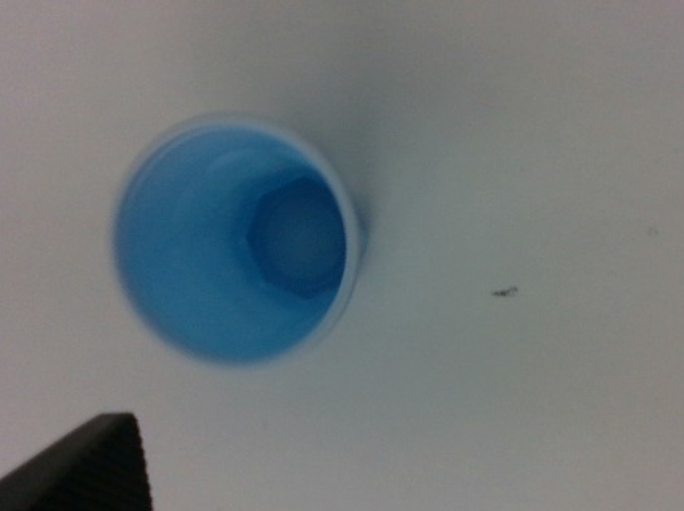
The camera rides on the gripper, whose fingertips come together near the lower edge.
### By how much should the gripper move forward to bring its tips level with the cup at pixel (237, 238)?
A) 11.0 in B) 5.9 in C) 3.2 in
B

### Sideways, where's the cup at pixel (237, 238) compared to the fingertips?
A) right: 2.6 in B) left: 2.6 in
B

